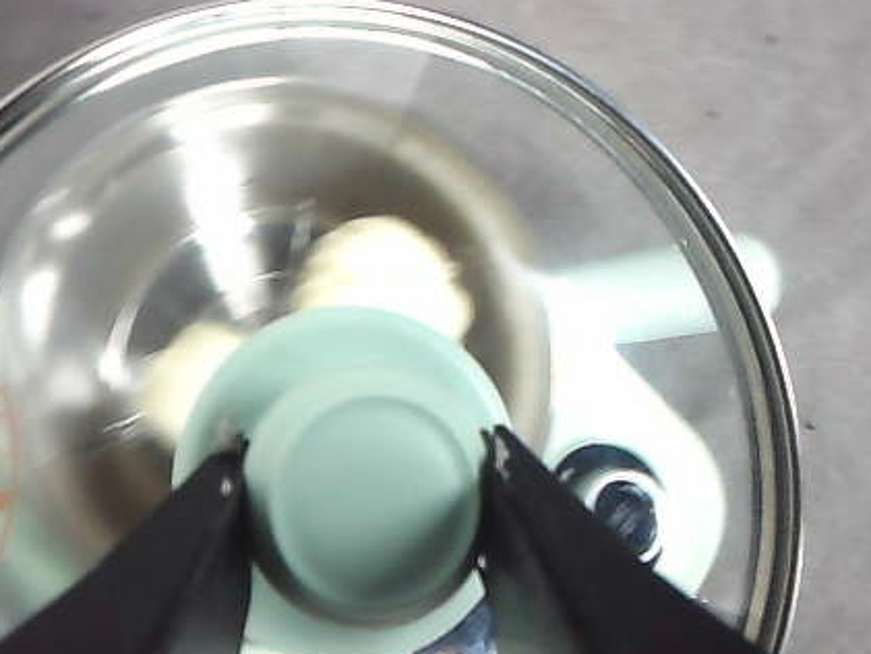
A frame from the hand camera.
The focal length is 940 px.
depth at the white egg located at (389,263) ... 7.5 inches
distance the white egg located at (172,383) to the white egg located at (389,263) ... 2.0 inches
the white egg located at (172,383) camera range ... 7.4 inches
